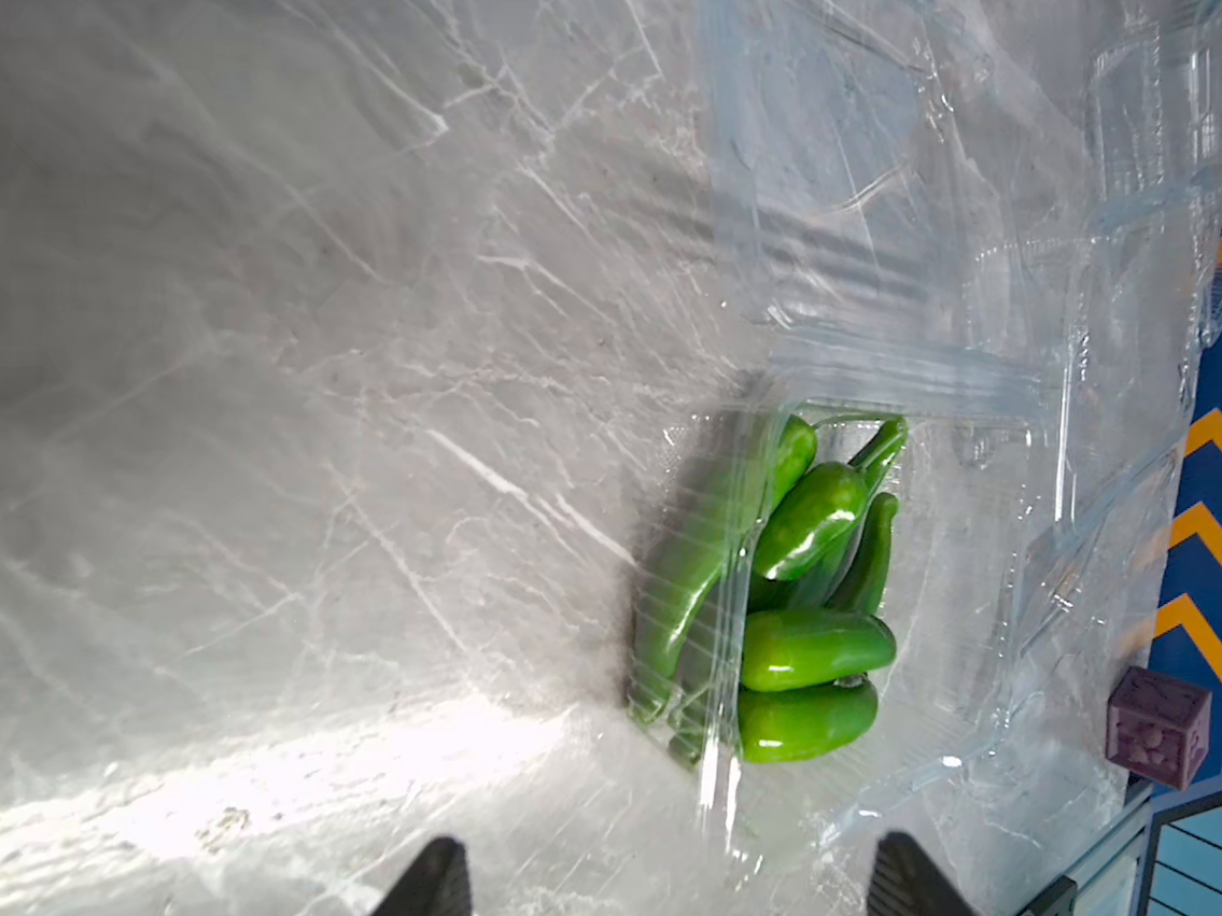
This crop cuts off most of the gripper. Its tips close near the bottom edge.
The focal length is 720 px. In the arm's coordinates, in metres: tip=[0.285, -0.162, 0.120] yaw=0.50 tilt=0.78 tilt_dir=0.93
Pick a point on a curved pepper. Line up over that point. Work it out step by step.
Curved pepper: pixel (817, 513)
Going straight down, the gripper lands at: (383, 635)
Gap right in the picture ≈ 0.124 m
Gap up in the picture ≈ 0.013 m
Picture right, in the arm's axes = (cos(yaw), sin(yaw)) = (cos(0.50), sin(0.50)) = (0.878, 0.479)
Picture up, in the arm's axes = (-sin(yaw), cos(yaw)) = (-0.479, 0.878)
Move = gap right × picture right + gap up × picture up = 0.124 × (0.878, 0.479) + 0.013 × (-0.479, 0.878) = (0.103, 0.071) m
Target = tip + move = (0.285, -0.162) + (0.103, 0.071) = (0.388, -0.091) m
Length of the move = √(0.103² + 0.071²) = 0.125 m
Already lined up (within 0.02 m)? 0.125 ≥ 0.02, so no
